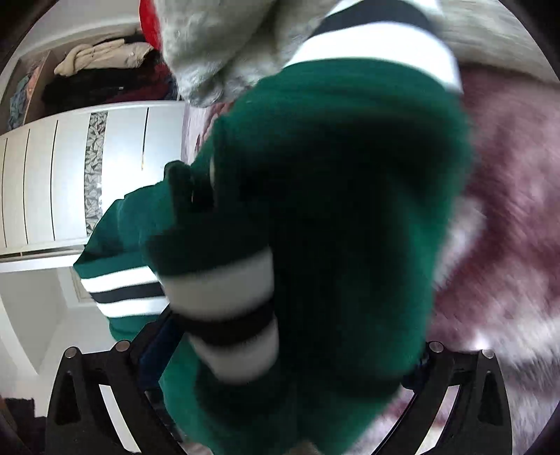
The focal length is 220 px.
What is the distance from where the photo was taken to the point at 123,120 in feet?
3.32

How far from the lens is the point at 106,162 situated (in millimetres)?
1029

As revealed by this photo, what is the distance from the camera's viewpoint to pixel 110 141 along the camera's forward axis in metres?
1.00

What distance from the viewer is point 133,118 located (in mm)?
1047

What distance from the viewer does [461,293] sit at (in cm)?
6.7

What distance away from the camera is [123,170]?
1.11m

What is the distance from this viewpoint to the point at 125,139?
1057mm

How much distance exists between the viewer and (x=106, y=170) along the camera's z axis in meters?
1.04
